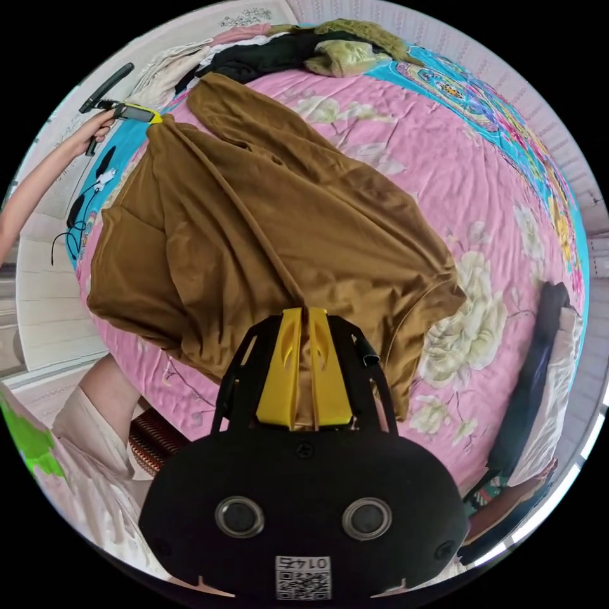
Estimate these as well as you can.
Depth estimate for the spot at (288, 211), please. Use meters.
0.194 m
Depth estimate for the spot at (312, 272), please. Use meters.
0.204 m
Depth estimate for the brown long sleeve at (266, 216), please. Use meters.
0.197 m
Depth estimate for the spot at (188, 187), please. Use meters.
0.194 m
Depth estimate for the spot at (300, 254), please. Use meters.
0.202 m
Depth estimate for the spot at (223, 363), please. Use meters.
0.201 m
